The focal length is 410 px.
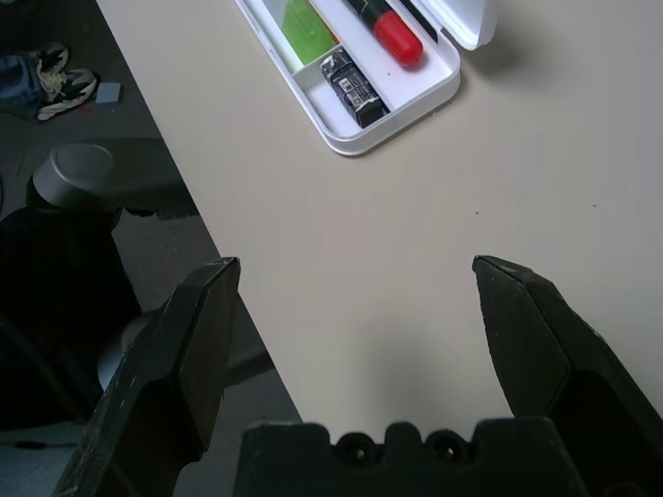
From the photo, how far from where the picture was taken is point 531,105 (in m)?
0.22

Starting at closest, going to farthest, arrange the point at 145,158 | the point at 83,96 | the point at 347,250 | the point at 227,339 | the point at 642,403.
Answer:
the point at 642,403 → the point at 227,339 → the point at 347,250 → the point at 145,158 → the point at 83,96

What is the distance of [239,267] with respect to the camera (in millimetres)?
122

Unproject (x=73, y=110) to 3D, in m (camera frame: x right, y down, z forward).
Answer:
(-0.880, -0.481, 1.408)

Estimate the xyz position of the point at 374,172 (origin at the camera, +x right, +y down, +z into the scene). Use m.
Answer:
(0.028, -0.043, 0.231)

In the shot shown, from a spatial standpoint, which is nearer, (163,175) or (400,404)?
(400,404)

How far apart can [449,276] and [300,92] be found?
139 mm

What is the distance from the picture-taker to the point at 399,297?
0.21m

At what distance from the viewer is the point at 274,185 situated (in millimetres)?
244

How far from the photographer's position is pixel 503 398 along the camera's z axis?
0.593 feet

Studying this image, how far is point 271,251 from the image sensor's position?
0.23 metres

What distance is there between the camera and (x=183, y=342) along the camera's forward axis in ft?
0.27

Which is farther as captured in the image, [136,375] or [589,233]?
[589,233]

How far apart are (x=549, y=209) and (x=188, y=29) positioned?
0.898ft

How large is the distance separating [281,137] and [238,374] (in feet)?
0.83

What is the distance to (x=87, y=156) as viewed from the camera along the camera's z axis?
443 mm

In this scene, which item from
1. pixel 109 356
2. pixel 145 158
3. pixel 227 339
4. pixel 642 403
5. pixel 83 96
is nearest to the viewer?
pixel 642 403

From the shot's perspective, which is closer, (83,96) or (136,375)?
(136,375)

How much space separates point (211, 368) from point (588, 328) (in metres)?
0.08

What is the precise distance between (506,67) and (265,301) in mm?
191

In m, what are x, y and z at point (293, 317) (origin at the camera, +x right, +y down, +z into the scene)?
(-0.017, 0.037, 0.217)

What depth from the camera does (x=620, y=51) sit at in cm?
21.5

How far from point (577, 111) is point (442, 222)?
3.66 inches
